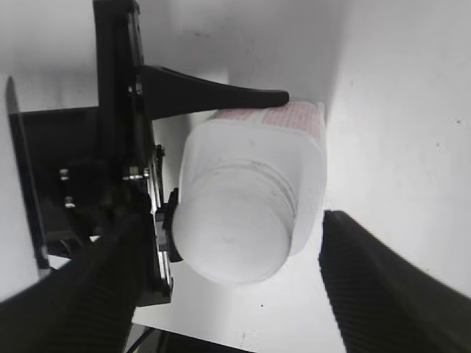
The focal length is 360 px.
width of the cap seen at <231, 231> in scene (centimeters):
4
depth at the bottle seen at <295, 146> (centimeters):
13
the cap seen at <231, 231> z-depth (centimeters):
11
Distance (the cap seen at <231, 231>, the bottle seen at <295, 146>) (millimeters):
40
